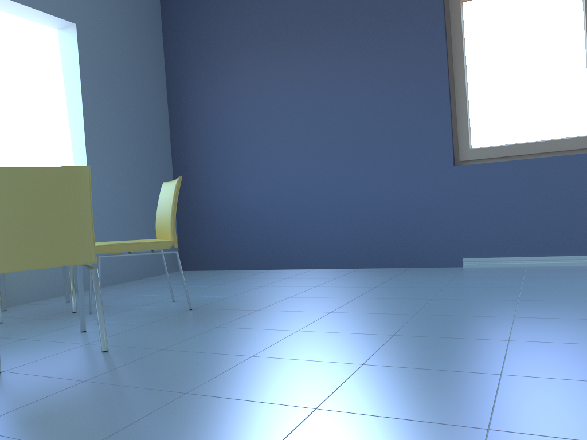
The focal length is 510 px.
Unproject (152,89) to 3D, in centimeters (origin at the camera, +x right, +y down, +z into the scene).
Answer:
(-125, -115, 448)

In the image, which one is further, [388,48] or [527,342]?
[388,48]

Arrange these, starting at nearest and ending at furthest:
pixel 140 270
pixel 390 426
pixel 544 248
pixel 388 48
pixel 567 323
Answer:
pixel 390 426, pixel 567 323, pixel 544 248, pixel 388 48, pixel 140 270

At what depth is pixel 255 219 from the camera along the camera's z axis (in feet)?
14.1

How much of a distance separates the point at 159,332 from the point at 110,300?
3.81 feet

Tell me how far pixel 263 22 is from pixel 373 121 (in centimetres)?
128

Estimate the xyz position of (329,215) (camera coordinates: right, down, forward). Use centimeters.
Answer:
(29, -4, 400)

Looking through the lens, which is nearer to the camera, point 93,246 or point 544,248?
point 93,246

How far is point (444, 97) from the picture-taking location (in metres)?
3.58

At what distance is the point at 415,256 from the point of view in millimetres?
3721

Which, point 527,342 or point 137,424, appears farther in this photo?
point 527,342

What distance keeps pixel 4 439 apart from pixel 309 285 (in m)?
2.19

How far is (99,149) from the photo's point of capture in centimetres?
391

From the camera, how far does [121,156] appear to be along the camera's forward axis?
4113 millimetres

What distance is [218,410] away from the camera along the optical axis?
1.25m

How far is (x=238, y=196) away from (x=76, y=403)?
3074 millimetres

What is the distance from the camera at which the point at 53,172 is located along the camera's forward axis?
5.90 ft

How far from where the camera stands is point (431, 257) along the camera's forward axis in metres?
3.67

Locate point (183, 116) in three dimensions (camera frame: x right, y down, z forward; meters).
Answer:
(-1.00, -0.93, 4.59)

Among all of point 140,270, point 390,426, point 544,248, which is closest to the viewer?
point 390,426

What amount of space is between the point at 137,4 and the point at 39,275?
2.46 m

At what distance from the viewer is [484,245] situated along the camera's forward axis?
3.51 metres

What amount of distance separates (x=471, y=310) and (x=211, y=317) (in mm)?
1183
